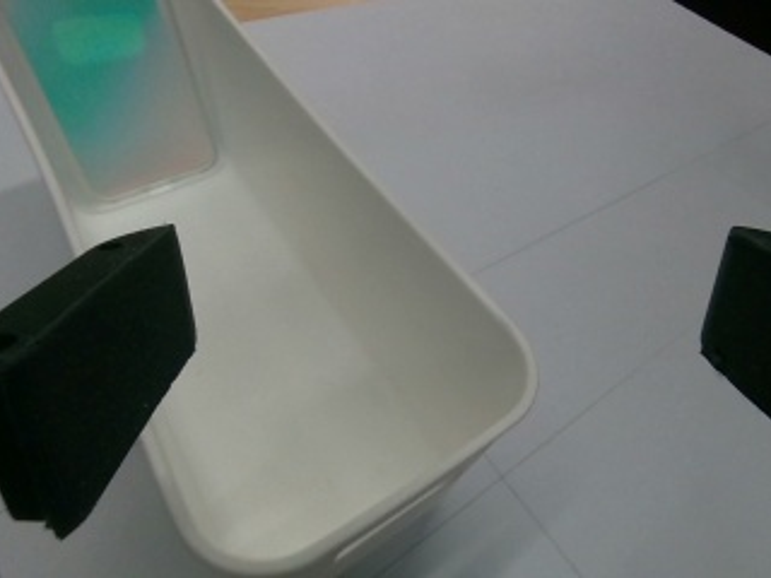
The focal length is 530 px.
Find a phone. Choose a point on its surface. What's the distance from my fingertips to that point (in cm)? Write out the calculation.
Where the fingertips would meet: pixel (437, 266), depth ~ 10.8 cm
Phone: pixel (99, 44), depth ~ 25.7 cm
Ahead = object depth - fingertip depth = 25.7 - 10.8 = 14.9 cm
Right of the fingertips ~ -16.0 cm
Down from the fingertips ~ -11.7 cm
Total distance = sqrt(ahead**2 + right**2 + down**2) = sqrt(14.9**2 + (-16.0)**2 + (-11.7)**2) = 24.8 cm
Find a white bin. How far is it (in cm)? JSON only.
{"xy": [355, 381], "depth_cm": 23.6}
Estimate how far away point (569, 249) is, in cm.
31.6
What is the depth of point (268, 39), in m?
0.414
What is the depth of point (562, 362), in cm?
26.4
